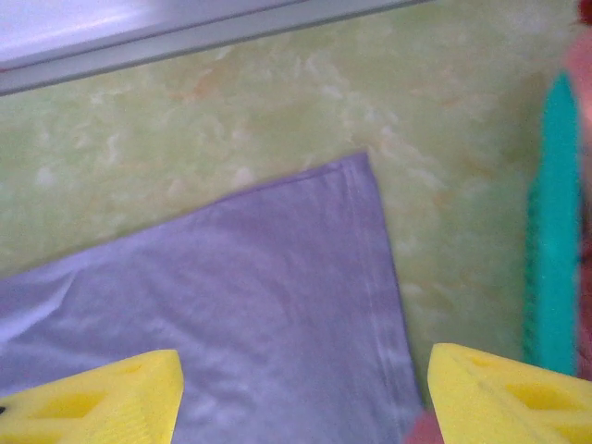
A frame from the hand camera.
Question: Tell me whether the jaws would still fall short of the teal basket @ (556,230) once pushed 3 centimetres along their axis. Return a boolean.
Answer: true

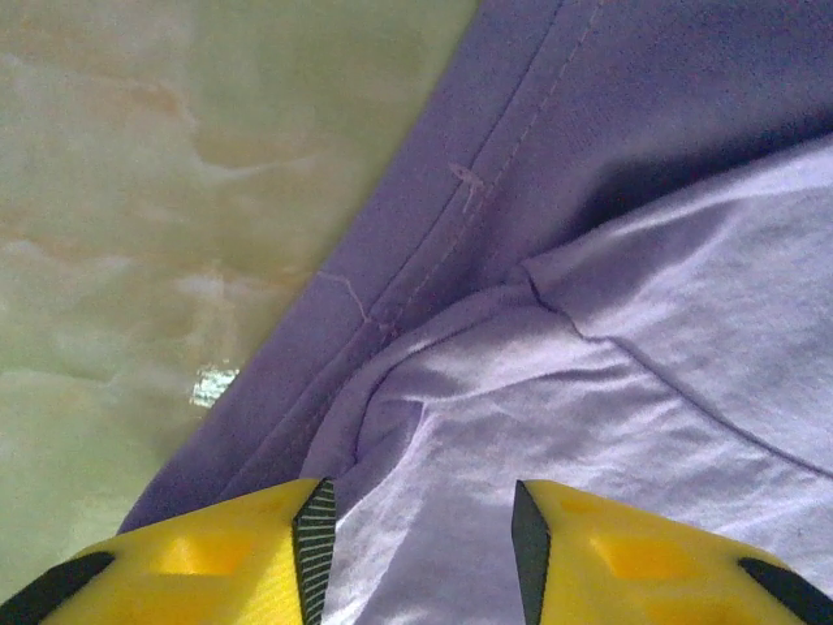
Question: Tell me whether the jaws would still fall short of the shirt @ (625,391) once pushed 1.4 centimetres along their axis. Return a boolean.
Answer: true

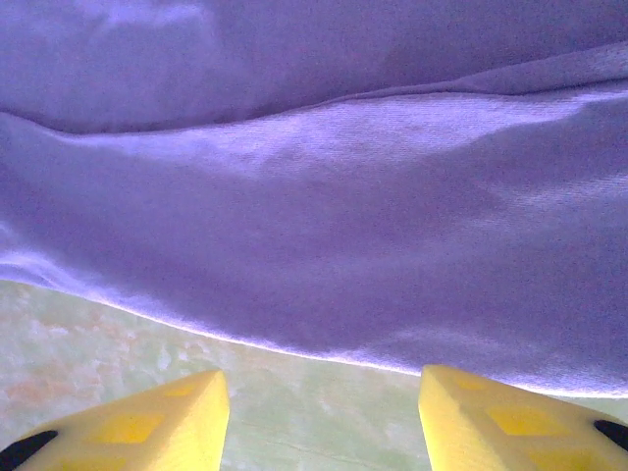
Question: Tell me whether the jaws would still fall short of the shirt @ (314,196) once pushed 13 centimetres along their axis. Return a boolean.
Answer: false

